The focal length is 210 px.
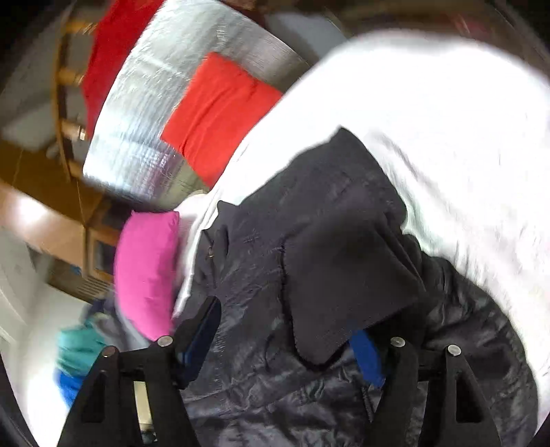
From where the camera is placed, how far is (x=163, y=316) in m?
0.493

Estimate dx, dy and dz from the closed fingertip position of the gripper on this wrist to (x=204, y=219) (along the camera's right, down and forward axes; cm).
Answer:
(-19.3, -9.5, 39.4)

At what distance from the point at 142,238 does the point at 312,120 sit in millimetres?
512

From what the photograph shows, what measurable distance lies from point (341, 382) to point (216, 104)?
77.3 centimetres

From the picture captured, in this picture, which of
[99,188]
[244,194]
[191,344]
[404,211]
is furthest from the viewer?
[99,188]

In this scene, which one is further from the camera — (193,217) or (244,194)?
(193,217)

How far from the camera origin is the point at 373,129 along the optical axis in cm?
19.6

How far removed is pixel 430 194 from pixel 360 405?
0.536 feet

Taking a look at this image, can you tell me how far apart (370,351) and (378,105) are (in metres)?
0.260

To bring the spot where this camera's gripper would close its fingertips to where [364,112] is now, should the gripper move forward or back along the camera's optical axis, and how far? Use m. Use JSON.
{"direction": "forward", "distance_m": 0.085}

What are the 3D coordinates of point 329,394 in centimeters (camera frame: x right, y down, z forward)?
(3.6, 10.8, 11.9)

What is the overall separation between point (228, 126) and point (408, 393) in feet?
2.331

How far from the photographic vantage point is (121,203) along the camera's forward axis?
87.8 centimetres

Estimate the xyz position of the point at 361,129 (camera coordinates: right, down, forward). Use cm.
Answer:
(9.7, -13.2, 21.0)

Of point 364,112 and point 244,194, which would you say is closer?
point 364,112

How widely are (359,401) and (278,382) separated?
0.065 metres

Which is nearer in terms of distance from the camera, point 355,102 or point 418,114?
point 418,114

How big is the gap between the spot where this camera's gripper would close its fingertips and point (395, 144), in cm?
17.9

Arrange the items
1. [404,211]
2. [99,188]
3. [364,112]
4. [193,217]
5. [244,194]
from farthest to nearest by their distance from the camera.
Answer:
[99,188] > [193,217] > [244,194] > [364,112] > [404,211]

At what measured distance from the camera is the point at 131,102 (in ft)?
1.883

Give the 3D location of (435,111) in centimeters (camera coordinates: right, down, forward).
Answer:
(15.6, -13.0, 13.6)

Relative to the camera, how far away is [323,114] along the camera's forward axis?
0.282 metres

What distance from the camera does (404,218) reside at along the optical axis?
143 millimetres

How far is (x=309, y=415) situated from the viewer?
120 mm

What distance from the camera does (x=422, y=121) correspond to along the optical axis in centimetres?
14.8

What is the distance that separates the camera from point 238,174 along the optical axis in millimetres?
454

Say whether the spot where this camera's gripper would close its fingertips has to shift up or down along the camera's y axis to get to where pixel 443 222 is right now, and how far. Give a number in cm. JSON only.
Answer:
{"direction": "up", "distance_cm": 5.1}
